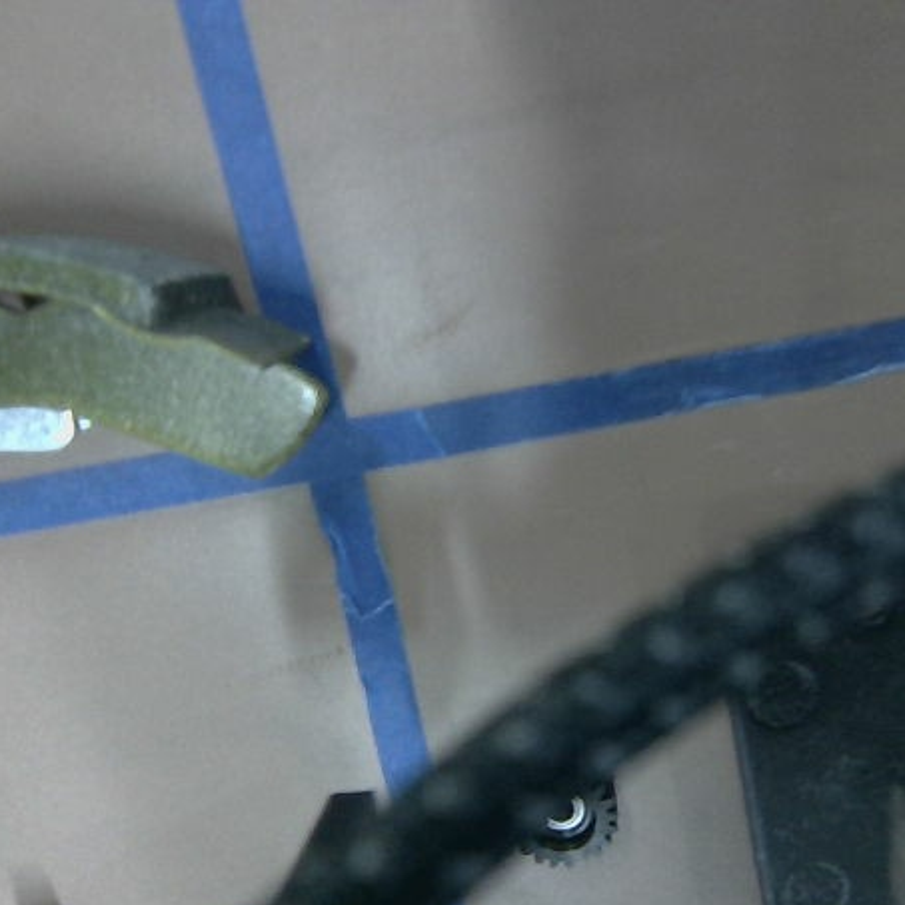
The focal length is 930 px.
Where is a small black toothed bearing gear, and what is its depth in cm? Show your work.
Location: (578, 834)
Endpoints: (545, 862), (616, 797)
Size in pixels = sqrt((616 - 545)^2 + (862 - 797)^2) = 96 px
Physical size: about 2.1 cm
Depth = focal length * physical size / size in pixels = 930 * 2.1 / 96 = 20.3 cm
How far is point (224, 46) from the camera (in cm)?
14.9
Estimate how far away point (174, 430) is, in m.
0.149
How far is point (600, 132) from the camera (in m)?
0.156
